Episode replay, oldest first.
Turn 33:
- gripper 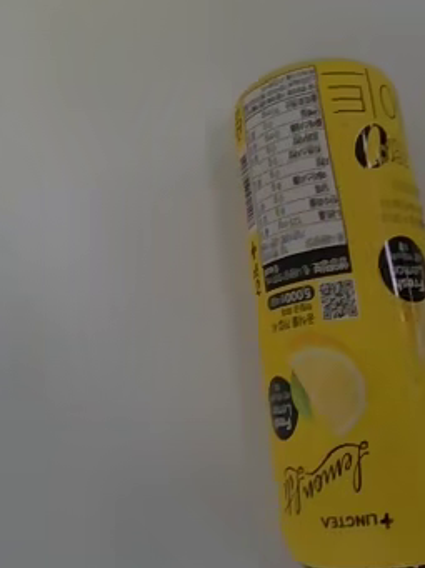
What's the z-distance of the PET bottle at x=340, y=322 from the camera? 8.1 in
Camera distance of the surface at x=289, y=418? 8.4 in
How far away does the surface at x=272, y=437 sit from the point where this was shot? 8.8 in
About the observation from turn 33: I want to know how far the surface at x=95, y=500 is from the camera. 10.3 in
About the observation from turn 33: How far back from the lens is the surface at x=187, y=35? 11.7 in
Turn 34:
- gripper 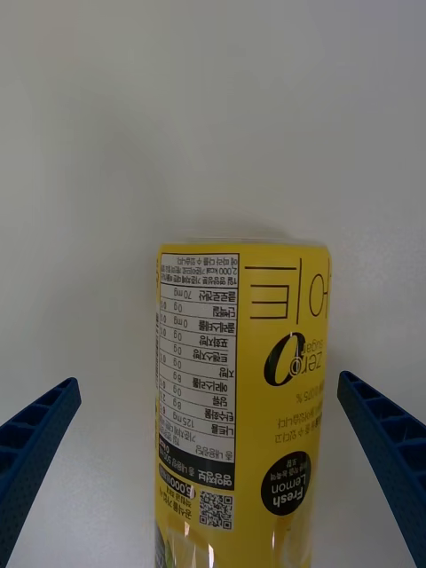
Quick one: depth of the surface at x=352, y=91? 5.8 in
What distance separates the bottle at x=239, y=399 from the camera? 4.2 in
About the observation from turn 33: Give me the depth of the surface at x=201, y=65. 11.5 in
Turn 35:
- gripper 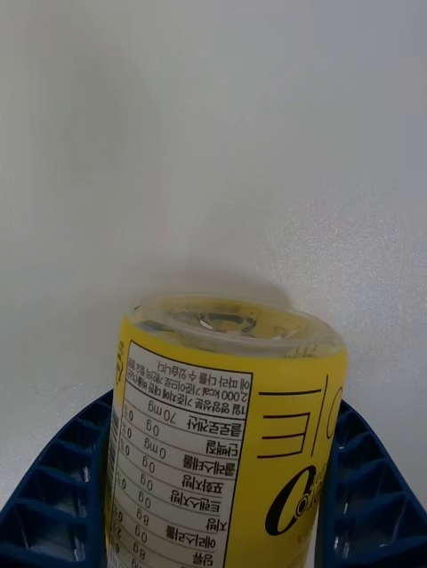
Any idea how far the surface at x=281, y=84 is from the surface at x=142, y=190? 2.4 in
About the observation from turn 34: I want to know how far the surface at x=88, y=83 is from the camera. 6.4 in
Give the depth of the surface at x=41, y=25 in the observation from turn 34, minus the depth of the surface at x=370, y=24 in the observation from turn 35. 1.9 in
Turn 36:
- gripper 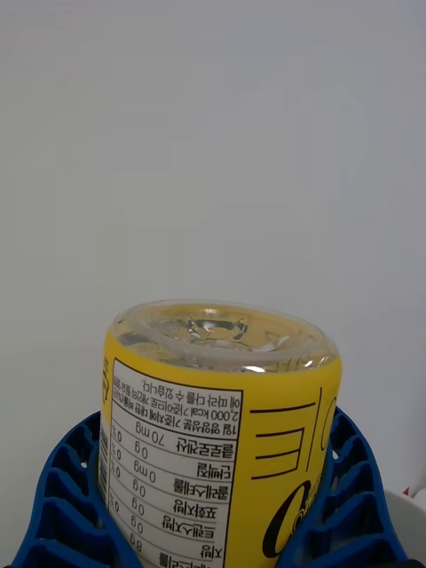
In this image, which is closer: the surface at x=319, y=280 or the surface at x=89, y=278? The surface at x=89, y=278
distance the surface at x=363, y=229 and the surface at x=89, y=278 12.9 in
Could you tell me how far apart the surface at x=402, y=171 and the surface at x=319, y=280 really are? 8.2 in
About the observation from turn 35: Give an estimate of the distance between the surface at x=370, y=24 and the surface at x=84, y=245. 4.9 in
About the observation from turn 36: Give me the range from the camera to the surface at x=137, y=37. 10.4 in
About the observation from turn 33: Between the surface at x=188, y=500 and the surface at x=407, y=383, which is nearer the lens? The surface at x=407, y=383
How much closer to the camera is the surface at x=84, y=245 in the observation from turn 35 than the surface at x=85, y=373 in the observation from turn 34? 1.7 in
